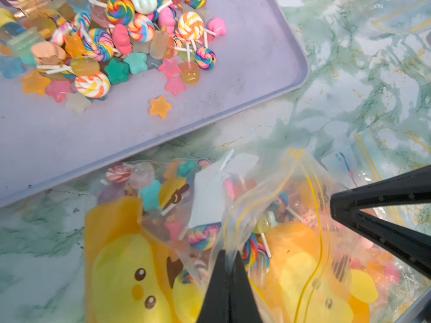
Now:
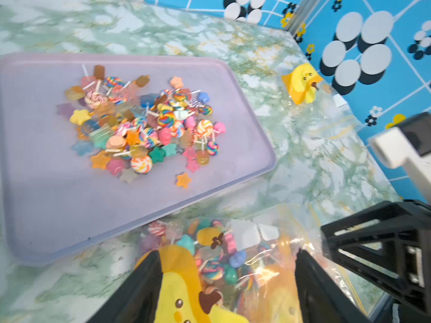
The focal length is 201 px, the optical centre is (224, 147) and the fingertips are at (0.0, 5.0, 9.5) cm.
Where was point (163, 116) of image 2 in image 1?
[114, 6]
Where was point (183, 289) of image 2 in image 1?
[145, 255]
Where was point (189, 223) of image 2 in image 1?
[166, 166]
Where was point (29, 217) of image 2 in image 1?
out of view
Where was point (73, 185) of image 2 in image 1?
[0, 117]
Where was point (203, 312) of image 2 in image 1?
[169, 286]
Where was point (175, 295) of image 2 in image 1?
[132, 265]
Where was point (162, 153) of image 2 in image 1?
[124, 67]
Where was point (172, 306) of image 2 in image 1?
[129, 278]
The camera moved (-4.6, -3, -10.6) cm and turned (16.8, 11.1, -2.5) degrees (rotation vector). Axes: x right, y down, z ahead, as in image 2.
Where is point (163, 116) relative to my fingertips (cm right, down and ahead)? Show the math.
Same point in image 1: (114, 6)
Lens distortion: small
With the camera's turn undone = (114, 6) rotated by (-16.8, -11.1, 2.5) degrees = (85, 65)
Disparity in x = 85 − 163 = -78 px
Pixels from centre = 85 − 224 = -139 px
Depth = (focal length × move right − pixels from centre × move ahead) ÷ disparity = (201 × (-4.6) − (-139) × (-10.6)) ÷ (-78) = (-924.6 − 1473.4) ÷ (-78) = -2398 ÷ (-78) = 30.7 cm
Right of the camera ≈ -9.3 cm
Down from the camera ≈ -4.4 cm
Offset = (right, down, depth) − fingertips = (-9.3, -4.4, 30.7) − (0.0, 5.0, 9.5) = (-9.3, -9.4, 21.2) cm
Is that point where the fingertips would close? no
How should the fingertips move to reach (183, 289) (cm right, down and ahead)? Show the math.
Same point in image 1: (145, 255)
Lens distortion: small
With the camera's turn undone = (145, 255) rotated by (-16.8, -11.1, 2.5) degrees = (57, 365)
Disparity in x = 57 − 183 = -126 px
Pixels from centre = 57 − 224 = -167 px
Depth = (focal length × move right − pixels from centre × move ahead) ÷ disparity = (201 × (-4.6) − (-167) × (-10.6)) ÷ (-126) = (-924.6 − 1770.2) ÷ (-126) = -2694.8 ÷ (-126) = 21.4 cm
Right of the camera ≈ -4.4 cm
Down from the camera ≈ 14.2 cm
Offset = (right, down, depth) − fingertips = (-4.4, 14.2, 21.4) − (0.0, 5.0, 9.5) = (-4.4, 9.2, 11.9) cm
Is that point where the fingertips would close? no
